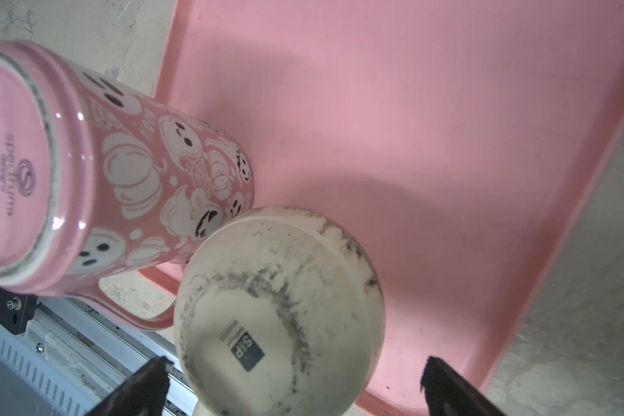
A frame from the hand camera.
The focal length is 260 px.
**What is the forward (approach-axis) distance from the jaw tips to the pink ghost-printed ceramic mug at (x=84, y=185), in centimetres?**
The pink ghost-printed ceramic mug at (x=84, y=185): 1.8 centimetres.

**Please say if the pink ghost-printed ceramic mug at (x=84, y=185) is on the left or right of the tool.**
Left, I think.

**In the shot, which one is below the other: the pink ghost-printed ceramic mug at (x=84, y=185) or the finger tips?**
The finger tips appear below the pink ghost-printed ceramic mug at (x=84, y=185) in the shot.

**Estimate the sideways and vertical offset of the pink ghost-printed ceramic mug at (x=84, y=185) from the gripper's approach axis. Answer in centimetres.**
You'd move 6.5 centimetres to the left and 6.1 centimetres up.

